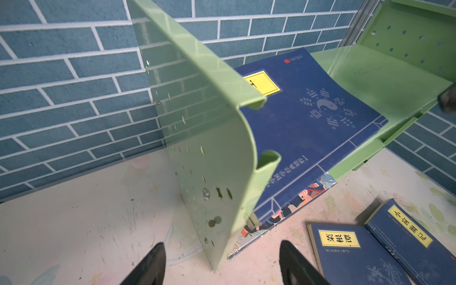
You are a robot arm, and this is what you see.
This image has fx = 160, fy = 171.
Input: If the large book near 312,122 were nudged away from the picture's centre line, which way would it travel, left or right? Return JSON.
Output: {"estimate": "right"}
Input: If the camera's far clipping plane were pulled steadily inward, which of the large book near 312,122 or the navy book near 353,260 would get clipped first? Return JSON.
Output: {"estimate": "the navy book"}
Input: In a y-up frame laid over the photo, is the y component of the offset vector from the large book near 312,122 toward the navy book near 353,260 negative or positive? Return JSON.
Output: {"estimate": "negative"}
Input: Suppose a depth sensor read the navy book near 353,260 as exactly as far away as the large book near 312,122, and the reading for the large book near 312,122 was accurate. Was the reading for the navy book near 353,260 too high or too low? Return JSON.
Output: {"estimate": "too low"}
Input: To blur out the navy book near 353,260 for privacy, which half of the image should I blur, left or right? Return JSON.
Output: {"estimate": "right"}
